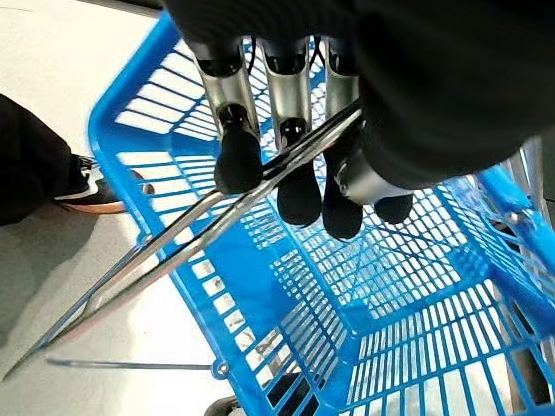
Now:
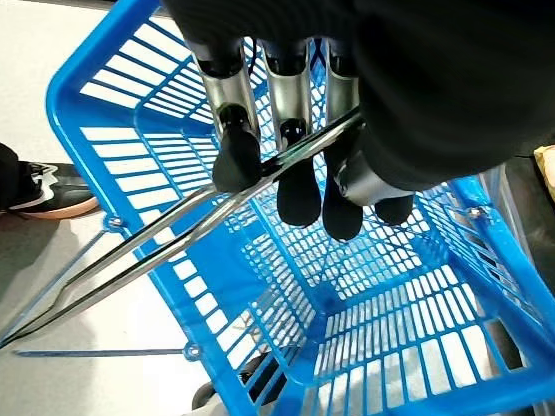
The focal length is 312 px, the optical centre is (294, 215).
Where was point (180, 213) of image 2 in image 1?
moved
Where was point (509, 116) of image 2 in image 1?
on the gripper
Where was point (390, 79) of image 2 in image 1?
on the gripper
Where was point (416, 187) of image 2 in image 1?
on the gripper
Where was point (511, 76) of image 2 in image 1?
on the gripper
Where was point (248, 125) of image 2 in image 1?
on the gripper
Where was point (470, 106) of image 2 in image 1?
on the gripper
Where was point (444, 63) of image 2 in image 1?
on the gripper
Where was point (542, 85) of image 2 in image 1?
on the gripper
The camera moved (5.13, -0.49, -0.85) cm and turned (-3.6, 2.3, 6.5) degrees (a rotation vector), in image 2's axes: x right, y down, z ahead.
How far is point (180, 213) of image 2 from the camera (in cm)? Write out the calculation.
Same point in image 1: it moved, so can't triangulate
Depth ≈ 15.7 cm
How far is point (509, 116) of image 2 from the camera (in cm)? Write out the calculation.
Same point in image 1: it moves with the camera, so can't triangulate
Depth ≈ 5.7 cm
